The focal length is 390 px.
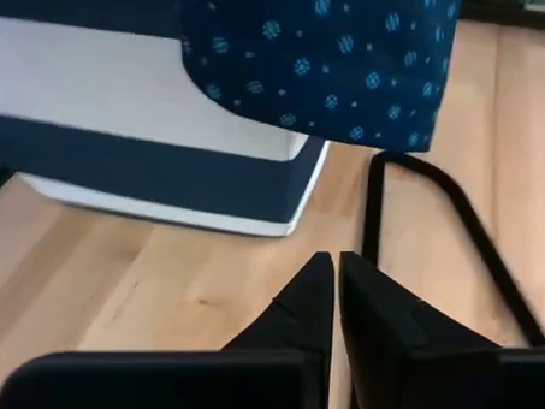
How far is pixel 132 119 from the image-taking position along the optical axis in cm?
21.9

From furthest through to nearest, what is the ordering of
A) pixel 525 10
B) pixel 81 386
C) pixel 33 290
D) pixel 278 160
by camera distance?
pixel 525 10 → pixel 33 290 → pixel 278 160 → pixel 81 386

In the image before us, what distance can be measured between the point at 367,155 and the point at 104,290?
22.1 centimetres

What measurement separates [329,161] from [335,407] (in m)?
0.186

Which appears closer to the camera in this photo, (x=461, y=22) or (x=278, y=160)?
(x=278, y=160)

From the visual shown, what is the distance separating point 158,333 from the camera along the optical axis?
0.246 meters

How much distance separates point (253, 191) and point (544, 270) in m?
0.200

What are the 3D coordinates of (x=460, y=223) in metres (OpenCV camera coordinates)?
(0.137, 0.014, 0.276)

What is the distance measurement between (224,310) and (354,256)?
0.547 feet

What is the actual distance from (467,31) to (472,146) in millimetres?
194

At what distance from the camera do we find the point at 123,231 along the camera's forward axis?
29.6cm

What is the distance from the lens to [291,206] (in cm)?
25.5

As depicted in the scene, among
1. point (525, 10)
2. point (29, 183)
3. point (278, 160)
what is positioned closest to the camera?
point (278, 160)

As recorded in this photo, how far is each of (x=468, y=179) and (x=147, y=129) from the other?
23.8 cm

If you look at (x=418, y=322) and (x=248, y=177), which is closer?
(x=418, y=322)

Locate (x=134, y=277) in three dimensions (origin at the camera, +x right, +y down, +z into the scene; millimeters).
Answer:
(-92, 49, 271)

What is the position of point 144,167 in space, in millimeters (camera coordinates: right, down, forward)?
(-78, -23, 250)

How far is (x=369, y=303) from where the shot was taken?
0.073 meters

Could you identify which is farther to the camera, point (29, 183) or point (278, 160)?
point (29, 183)

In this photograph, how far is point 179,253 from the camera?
281 mm

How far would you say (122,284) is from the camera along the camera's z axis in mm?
269

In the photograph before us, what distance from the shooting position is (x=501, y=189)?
291mm

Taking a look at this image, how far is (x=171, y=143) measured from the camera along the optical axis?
0.741 ft
